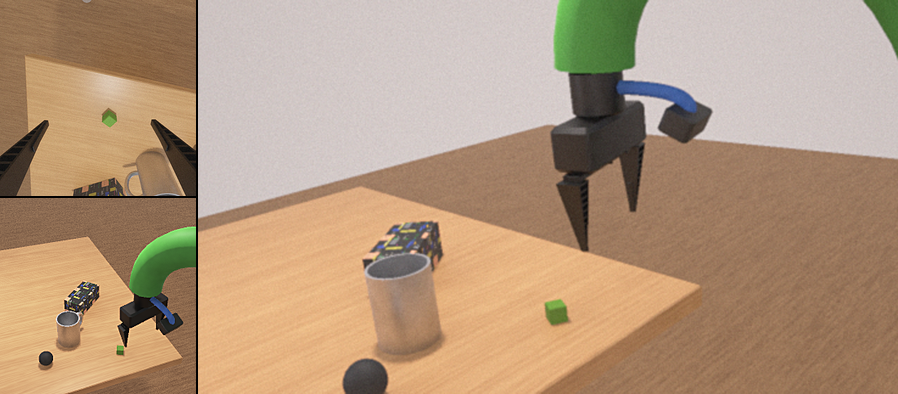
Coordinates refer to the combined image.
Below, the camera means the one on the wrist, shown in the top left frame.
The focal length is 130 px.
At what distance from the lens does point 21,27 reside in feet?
3.460

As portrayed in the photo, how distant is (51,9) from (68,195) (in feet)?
3.835

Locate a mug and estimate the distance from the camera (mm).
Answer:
[153, 176], 258 mm

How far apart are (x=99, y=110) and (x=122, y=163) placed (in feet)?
0.551

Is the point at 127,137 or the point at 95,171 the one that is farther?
the point at 95,171

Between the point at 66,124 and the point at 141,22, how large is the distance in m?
1.033

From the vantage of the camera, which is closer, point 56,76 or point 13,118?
point 56,76

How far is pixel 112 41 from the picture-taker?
1063 millimetres

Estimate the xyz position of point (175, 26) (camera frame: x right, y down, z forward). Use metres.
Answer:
(0.596, -0.548, 0.992)

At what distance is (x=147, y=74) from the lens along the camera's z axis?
1.171m

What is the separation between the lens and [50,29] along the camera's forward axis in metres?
1.049

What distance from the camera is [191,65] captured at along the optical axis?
111.5cm

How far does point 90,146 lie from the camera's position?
31.4 cm

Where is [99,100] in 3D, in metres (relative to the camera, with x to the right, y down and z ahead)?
(0.003, 0.006, 0.257)

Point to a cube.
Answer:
(109,118)

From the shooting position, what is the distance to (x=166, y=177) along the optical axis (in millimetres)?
252

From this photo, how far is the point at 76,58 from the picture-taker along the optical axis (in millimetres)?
1138

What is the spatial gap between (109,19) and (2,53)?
97.9cm
